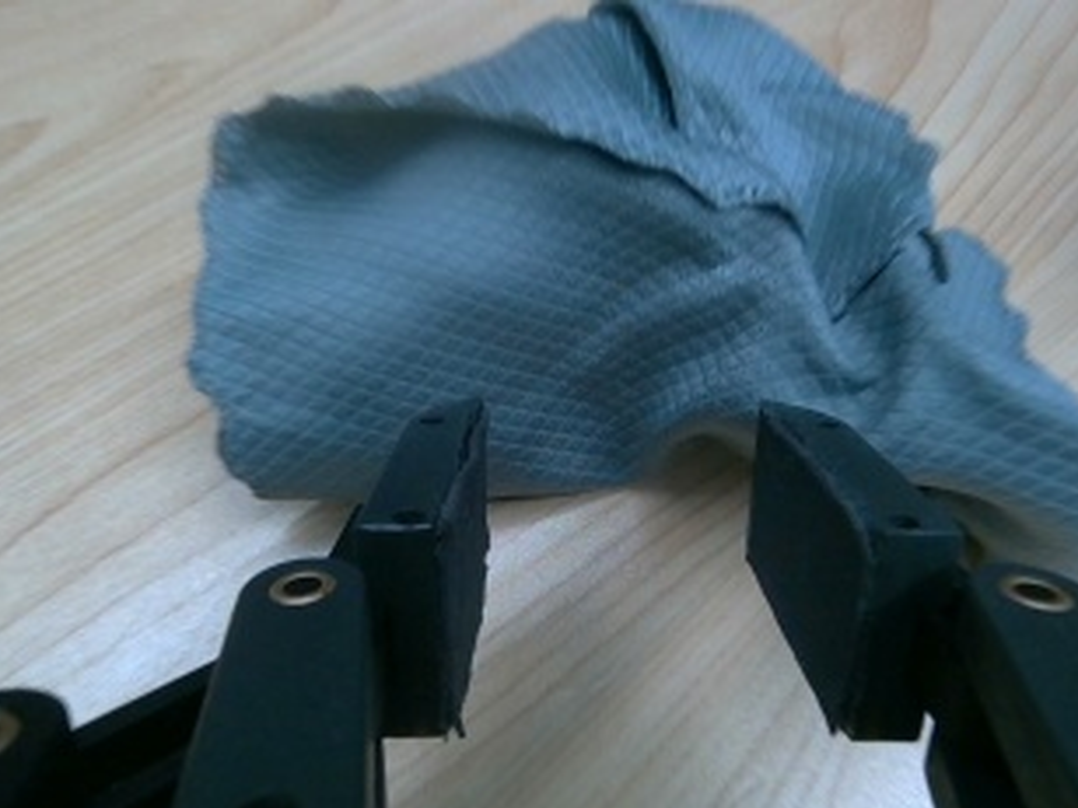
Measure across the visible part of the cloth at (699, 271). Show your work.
Physical size: about 13.7 cm
Edges: (205, 222), (1006, 302)
Size in pixels = sqrt((1006 - 205)^2 + (302 - 222)^2) = 805 px
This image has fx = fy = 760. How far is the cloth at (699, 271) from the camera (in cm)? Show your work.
Depth = focal length * physical size / size in pixels = 760 * 13.7 / 805 = 12.9 cm
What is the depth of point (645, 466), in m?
0.140
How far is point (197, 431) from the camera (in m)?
0.143
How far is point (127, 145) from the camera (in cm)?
17.9
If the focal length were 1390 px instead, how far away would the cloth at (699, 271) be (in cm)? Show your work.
Depth = focal length * physical size / size in pixels = 1390 * 13.7 / 805 = 23.7 cm
